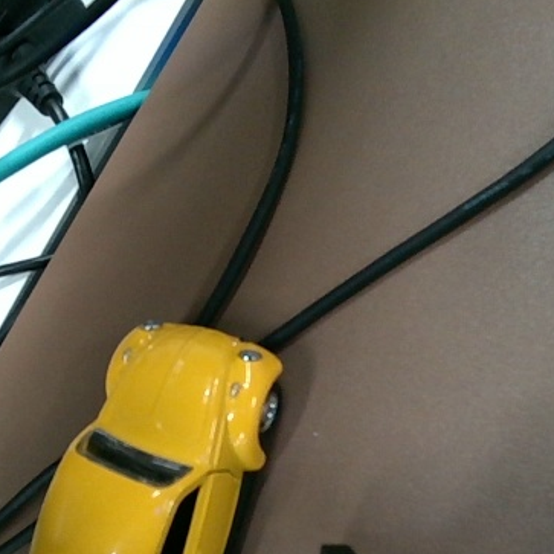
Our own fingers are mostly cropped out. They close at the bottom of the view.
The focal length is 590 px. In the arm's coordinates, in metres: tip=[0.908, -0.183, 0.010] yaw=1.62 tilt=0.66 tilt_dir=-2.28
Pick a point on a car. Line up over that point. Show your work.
Car: pixel (145, 518)
Going straight down, the gripper lands at: (155, 551)
Gap right in the image ≈ 0.015 m
Gap up in the image ≈ 0.008 m
Image right, in the arm's axes = (cos(yaw), sin(yaw)) = (cos(1.62), sin(1.62)) = (-0.049, 0.999)
Image up, in the arm's axes = (-sin(yaw), cos(yaw)) = (-0.999, -0.049)
Move = gap right × image right + gap up × image up = 0.015 × (-0.049, 0.999) + 0.008 × (-0.999, -0.049) = (-0.009, 0.015) m
Goal = tip + move = (0.908, -0.183) + (-0.009, 0.015) = (0.899, -0.168) m
Length of the move = √((-0.009)² + 0.015²) = 0.017 m
Lined up before moving (within 0.02 m)? 0.017 < 0.02, so yes
